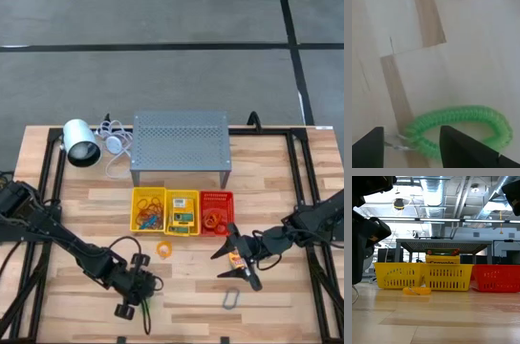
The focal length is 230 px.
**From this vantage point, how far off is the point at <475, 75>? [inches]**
5.9

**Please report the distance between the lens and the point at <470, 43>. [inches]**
6.1

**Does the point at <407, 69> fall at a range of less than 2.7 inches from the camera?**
No

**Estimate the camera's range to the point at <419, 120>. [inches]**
5.3

